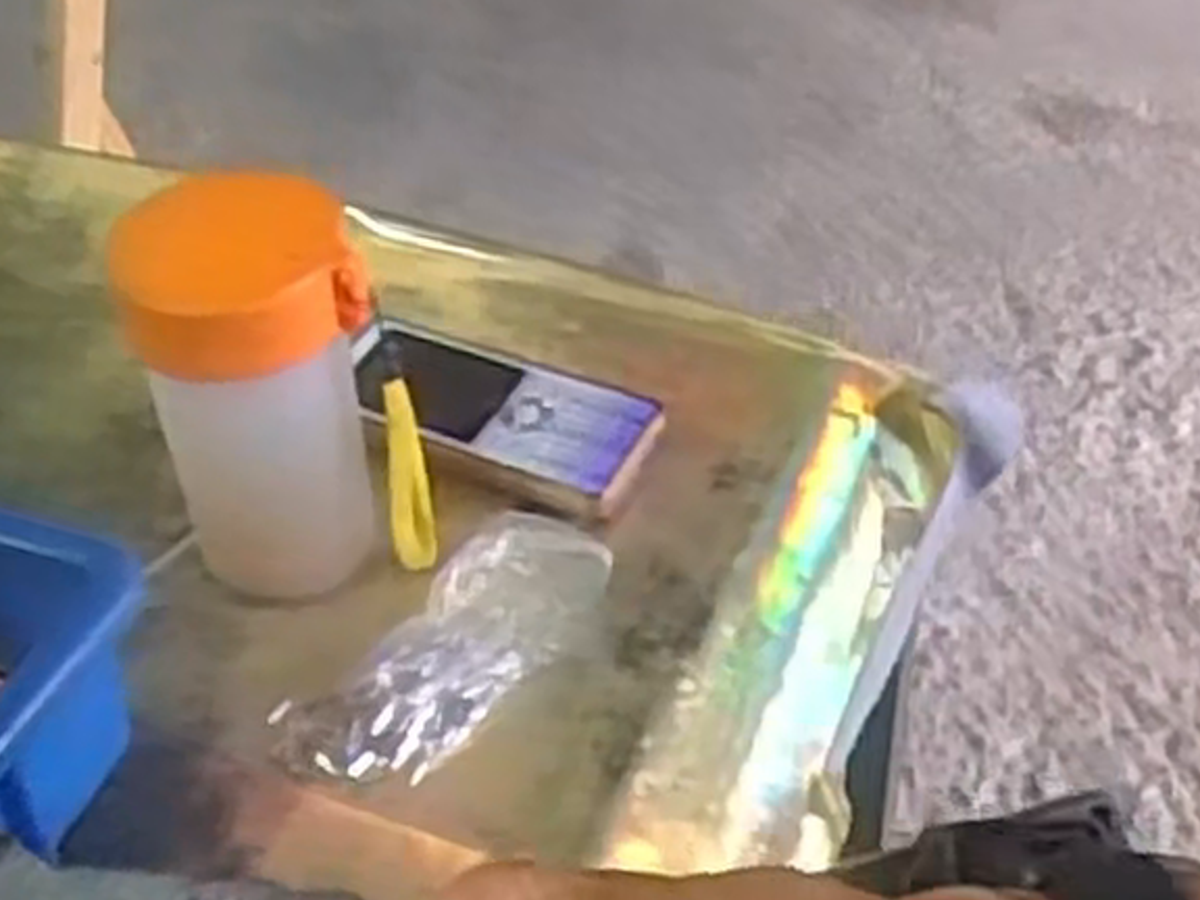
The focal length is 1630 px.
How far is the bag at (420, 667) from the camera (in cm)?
50.6
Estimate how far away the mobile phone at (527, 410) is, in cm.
59.0
